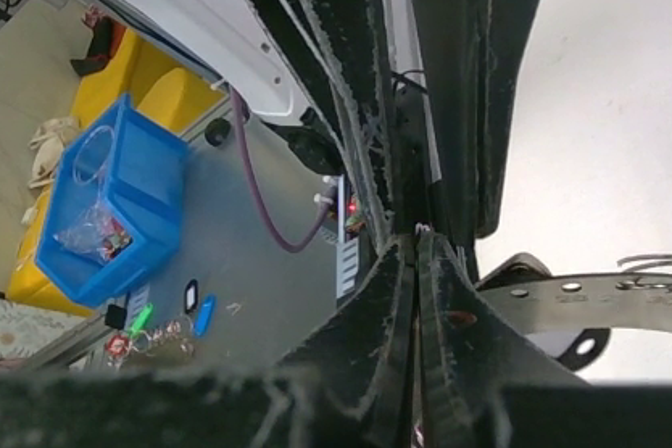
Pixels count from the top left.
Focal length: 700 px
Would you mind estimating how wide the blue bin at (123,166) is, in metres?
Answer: 0.241 m
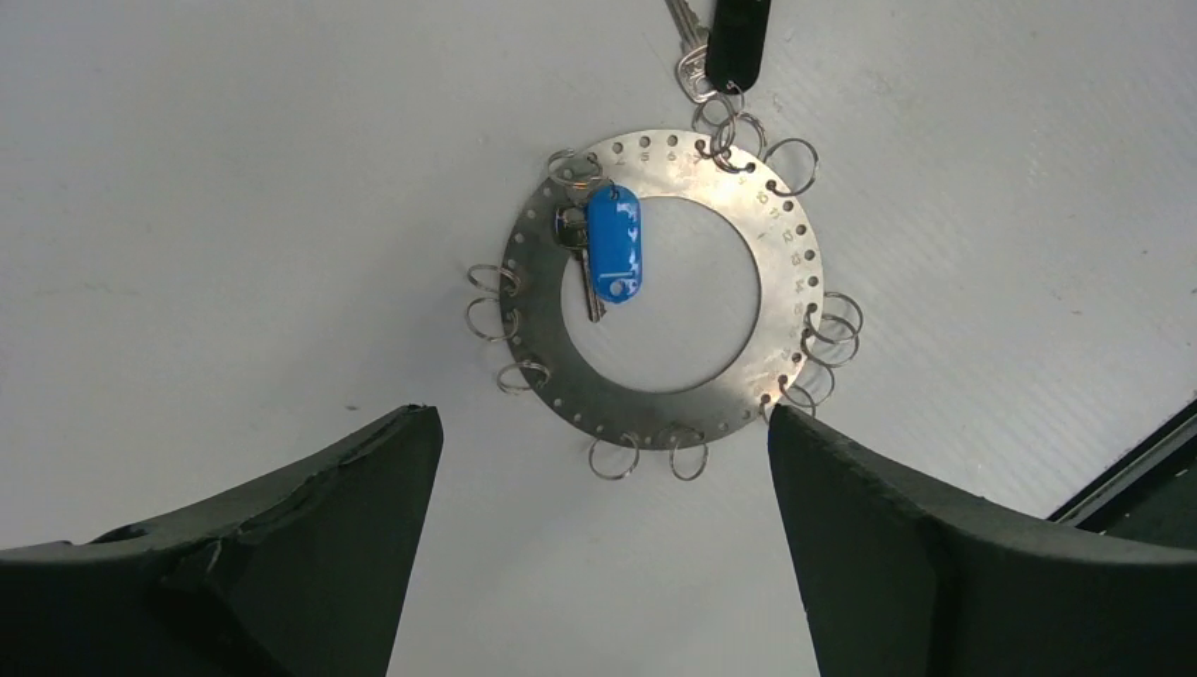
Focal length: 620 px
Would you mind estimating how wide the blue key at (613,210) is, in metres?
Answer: 0.022 m
